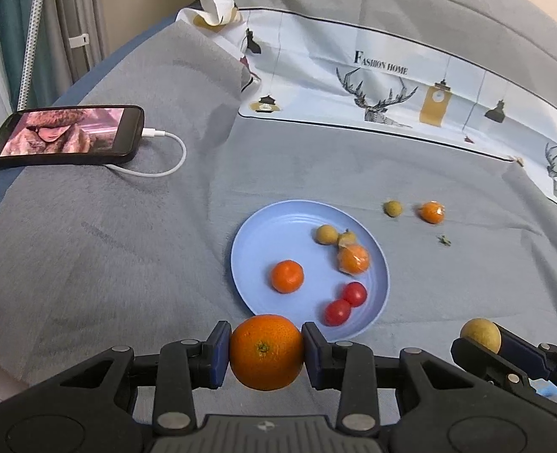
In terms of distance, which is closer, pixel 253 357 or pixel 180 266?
pixel 253 357

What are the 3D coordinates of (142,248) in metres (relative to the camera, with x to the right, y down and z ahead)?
(-0.119, 0.018, 0.257)

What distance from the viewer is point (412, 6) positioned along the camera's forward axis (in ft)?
1.62

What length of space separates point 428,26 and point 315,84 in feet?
0.96

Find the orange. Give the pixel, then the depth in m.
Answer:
[266,351], 0.120 m

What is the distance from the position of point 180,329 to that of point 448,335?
33.9cm

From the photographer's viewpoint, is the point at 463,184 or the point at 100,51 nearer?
the point at 463,184

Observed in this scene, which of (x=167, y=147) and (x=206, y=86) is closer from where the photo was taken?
(x=167, y=147)

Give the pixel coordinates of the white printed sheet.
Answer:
[383, 93]

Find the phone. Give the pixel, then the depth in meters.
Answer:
[70,136], 0.238 meters

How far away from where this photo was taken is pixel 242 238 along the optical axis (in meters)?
0.38

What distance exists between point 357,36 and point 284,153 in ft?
1.03

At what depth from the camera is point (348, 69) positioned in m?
0.60

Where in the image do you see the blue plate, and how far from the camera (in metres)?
(277, 228), 0.411 metres

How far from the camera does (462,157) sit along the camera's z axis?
0.59 meters

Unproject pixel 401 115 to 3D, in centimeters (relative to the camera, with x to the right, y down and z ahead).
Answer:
(28.2, -25.9, 65.7)

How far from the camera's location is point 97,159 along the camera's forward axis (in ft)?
0.78

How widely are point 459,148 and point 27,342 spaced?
0.76 meters

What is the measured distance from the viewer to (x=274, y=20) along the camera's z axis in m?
0.54

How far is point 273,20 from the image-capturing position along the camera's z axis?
0.54m

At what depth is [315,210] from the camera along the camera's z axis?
0.43m
